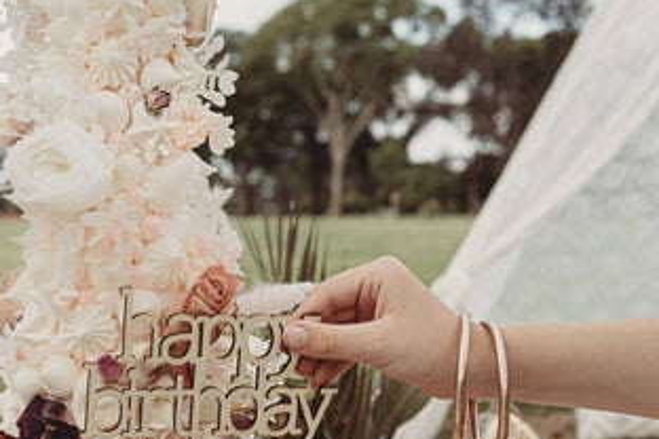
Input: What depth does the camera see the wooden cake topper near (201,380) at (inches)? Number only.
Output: 37.6
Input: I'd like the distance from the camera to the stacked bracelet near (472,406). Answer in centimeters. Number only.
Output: 114.2
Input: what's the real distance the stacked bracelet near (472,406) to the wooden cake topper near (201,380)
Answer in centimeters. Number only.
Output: 24.8
